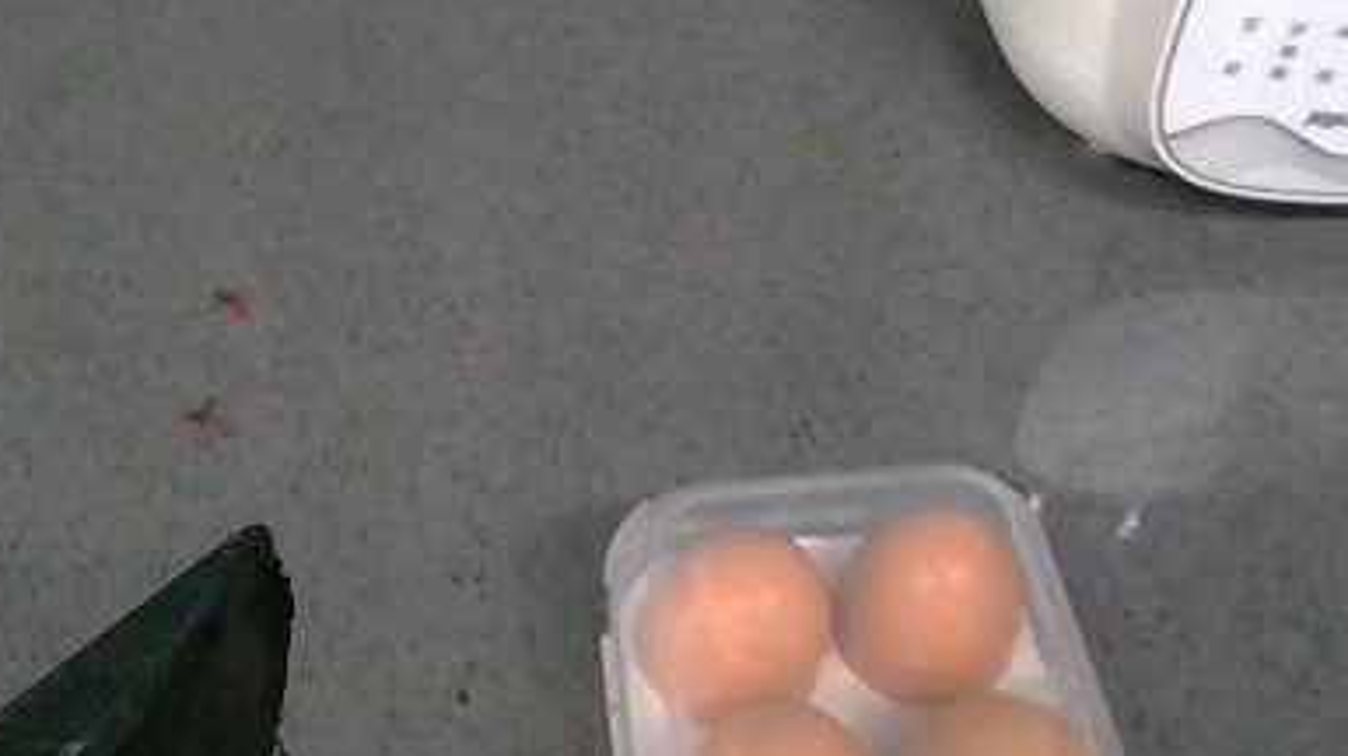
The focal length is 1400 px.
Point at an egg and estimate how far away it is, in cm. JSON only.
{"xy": [929, 593], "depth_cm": 30.1}
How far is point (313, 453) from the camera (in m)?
0.380
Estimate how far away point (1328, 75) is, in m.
0.434
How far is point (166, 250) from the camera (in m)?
0.432
